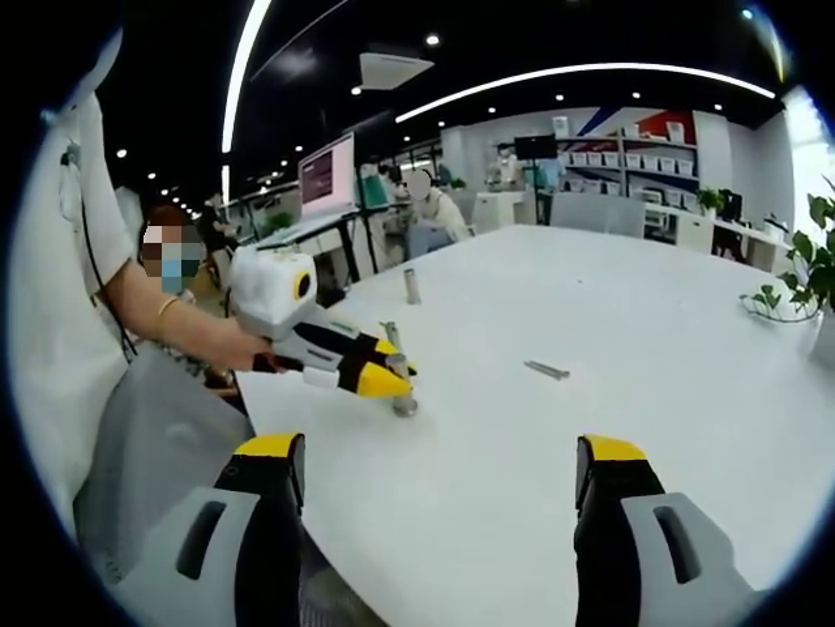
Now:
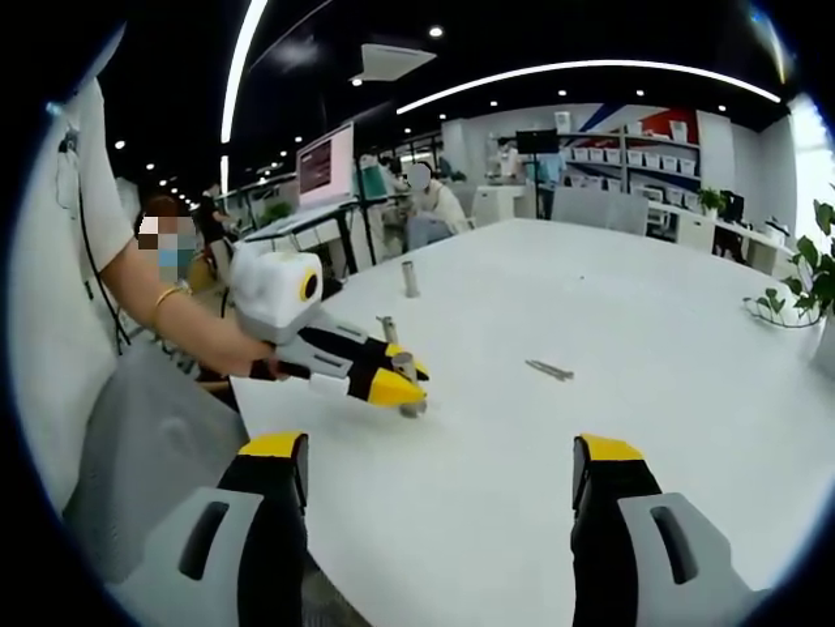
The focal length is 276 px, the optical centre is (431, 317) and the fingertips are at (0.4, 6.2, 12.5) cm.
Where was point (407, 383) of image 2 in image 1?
[397, 378]
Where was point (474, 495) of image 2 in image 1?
[471, 489]
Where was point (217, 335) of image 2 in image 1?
[217, 331]
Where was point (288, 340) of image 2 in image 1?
[284, 335]
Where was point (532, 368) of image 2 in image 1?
[529, 368]
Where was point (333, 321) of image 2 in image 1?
[326, 318]
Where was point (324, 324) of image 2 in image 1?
[318, 320]
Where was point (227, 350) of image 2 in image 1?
[228, 345]
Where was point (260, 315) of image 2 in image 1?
[257, 313]
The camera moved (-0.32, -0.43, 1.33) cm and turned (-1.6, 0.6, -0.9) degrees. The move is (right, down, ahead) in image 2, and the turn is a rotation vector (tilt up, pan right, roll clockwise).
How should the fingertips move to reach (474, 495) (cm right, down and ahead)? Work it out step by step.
In image 1: (471, 489)
Lens distortion: too large to triangulate
Estimated depth ≈ 17.4 cm
Right of the camera ≈ 3.2 cm
Down from the camera ≈ 13.4 cm
From the fingertips = (right, down, depth) - fingertips = (3.2, 13.4, 17.4) - (0.4, 6.2, 12.5) = (2.8, 7.2, 4.9) cm
Between the fingers? no
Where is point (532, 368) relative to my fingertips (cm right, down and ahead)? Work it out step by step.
In image 1: (529, 368)
Lens distortion: small
With the camera's turn undone = (529, 368) rotated by (1.6, -0.6, 0.9) degrees = (525, 361)
Shift in x = 525 - 532 = -7 px, too small to triangulate
Estimated depth ≈ 29.2 cm
Right of the camera ≈ 11.3 cm
Down from the camera ≈ 5.7 cm
From the fingertips = (right, down, depth) - fingertips = (11.3, 5.7, 29.2) - (0.4, 6.2, 12.5) = (10.9, -0.5, 16.7) cm
Between the fingers? no
